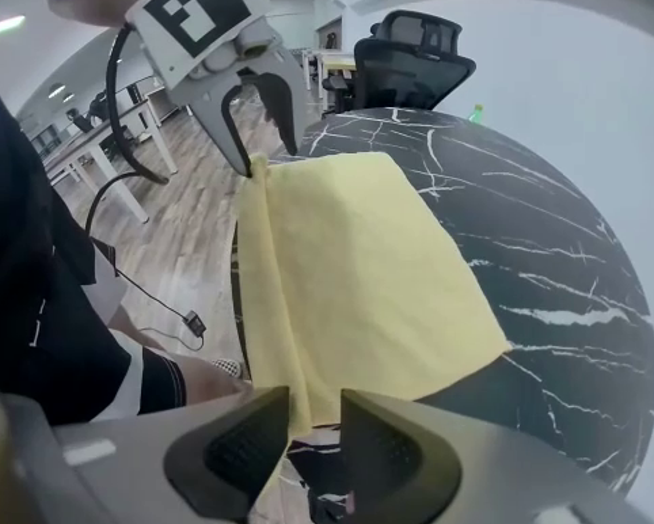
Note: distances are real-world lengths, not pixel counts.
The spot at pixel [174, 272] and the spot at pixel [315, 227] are 47.4 inches apart.
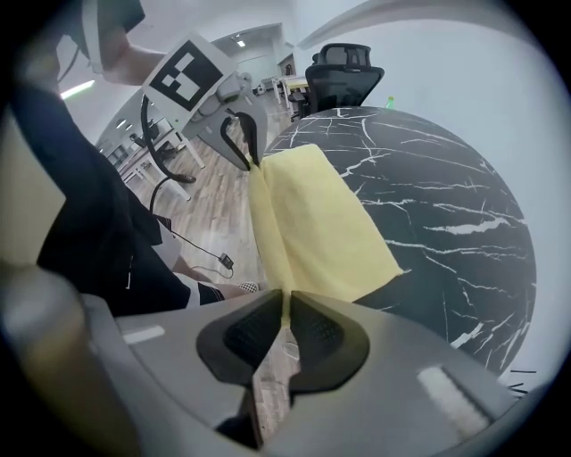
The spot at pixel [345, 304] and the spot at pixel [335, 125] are 15.6 inches apart.
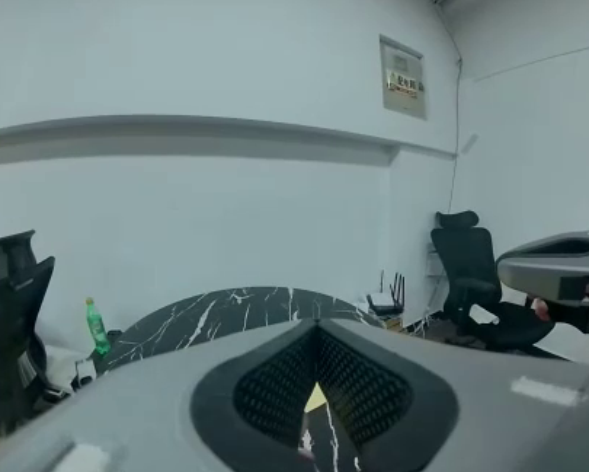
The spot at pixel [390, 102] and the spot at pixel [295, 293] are 49.9 inches apart.
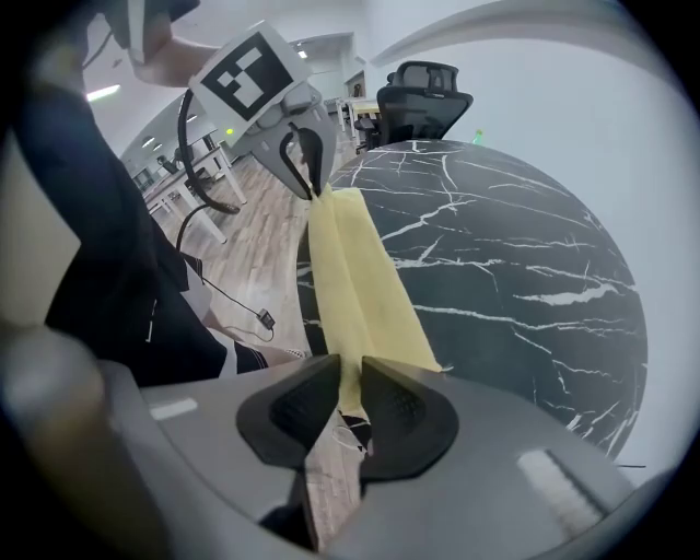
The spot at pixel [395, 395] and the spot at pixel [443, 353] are 2.7 inches apart.
